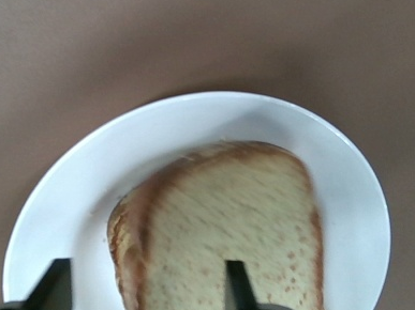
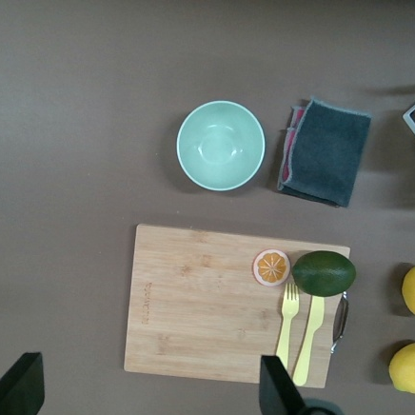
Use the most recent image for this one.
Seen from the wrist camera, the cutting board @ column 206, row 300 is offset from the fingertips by 57 mm right.
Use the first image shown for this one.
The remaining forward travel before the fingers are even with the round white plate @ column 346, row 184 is 77 mm.
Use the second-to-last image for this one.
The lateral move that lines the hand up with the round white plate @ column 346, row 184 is 109 mm right.
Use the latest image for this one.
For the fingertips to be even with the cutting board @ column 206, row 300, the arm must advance 406 mm.
